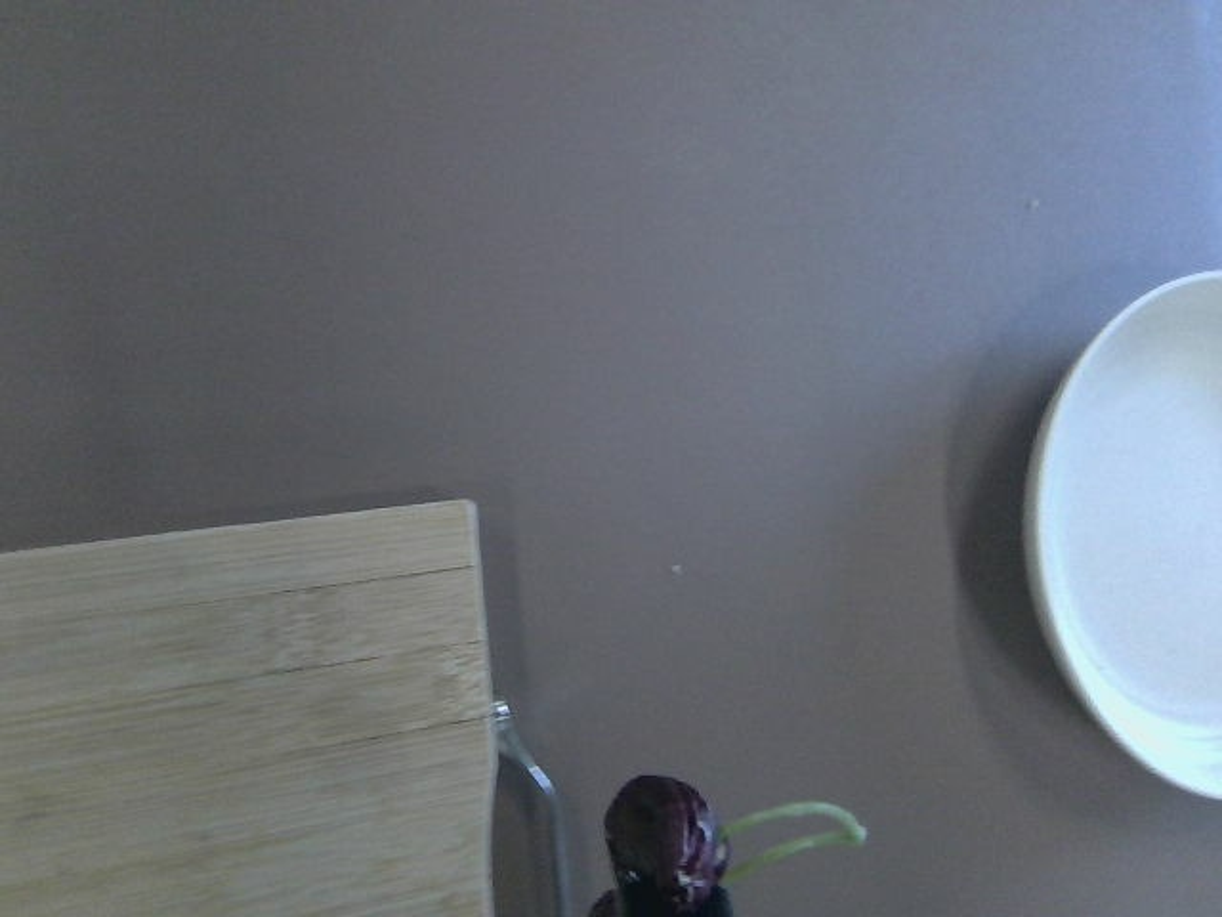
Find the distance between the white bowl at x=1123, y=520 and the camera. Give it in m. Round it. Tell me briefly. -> Depth: 0.34 m.
